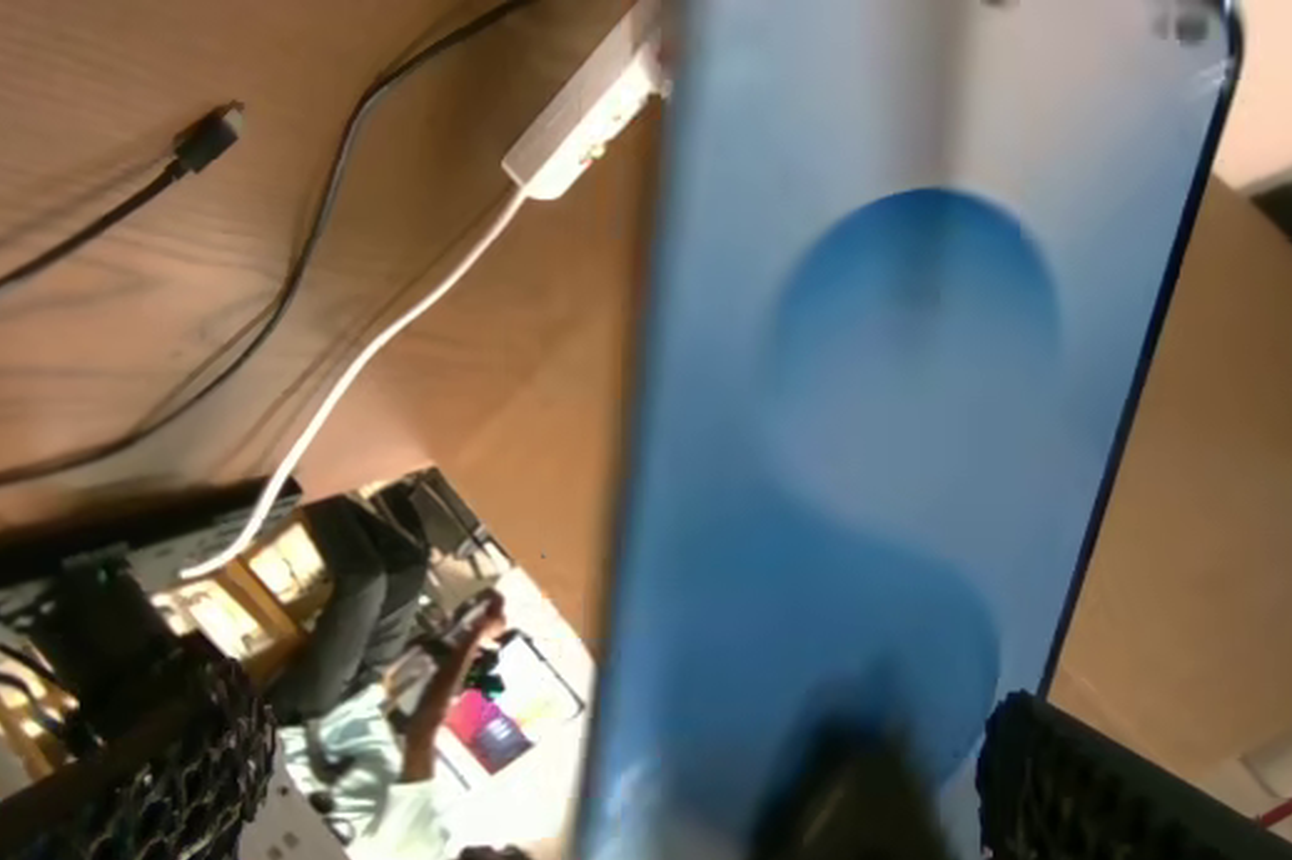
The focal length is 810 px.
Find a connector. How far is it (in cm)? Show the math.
Pixel: (213, 133)
Edges: (178, 161), (240, 115)
Size in pixels = sqrt((240 - 178)^2 + (161 - 115)^2) = 77 px
True size: about 3.1 cm
Depth = focal length * true size / size in pixels = 810 * 3.1 / 77 = 32.6 cm
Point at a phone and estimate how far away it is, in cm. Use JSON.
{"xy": [939, 153], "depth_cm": 9.4}
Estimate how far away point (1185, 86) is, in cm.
10.0
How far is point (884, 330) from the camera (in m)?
0.098
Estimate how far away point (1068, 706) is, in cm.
84.6
